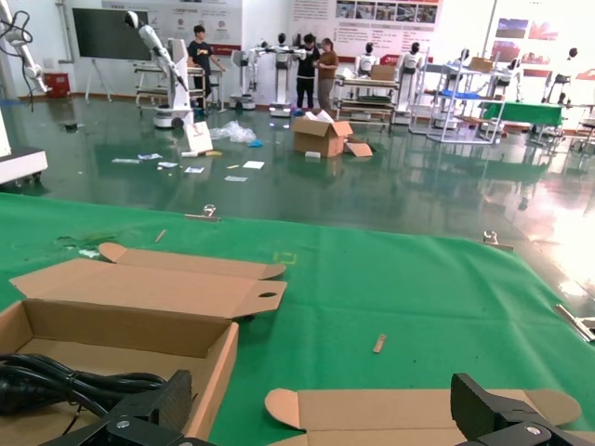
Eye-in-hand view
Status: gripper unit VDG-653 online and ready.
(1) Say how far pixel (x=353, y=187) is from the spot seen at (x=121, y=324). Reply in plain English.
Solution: ~3.08 m
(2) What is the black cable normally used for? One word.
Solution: Power
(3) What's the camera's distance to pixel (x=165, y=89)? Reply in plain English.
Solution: Depth: 5.70 m.
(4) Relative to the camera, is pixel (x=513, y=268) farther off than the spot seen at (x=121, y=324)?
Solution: Yep
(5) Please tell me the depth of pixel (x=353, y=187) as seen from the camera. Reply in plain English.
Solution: Around 3.37 m.
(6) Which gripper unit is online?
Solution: VDG-653
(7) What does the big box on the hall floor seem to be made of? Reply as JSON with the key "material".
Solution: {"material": "cardboard"}
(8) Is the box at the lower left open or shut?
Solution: Open
